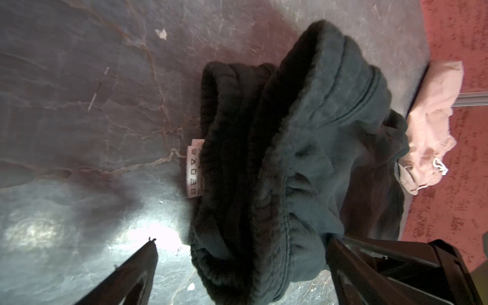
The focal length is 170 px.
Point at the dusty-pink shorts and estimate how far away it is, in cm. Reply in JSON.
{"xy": [432, 116], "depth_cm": 48.2}
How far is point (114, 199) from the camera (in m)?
0.108
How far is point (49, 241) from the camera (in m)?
0.093
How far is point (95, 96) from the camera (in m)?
0.096
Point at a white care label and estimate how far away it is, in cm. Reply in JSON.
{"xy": [194, 169], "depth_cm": 13.5}
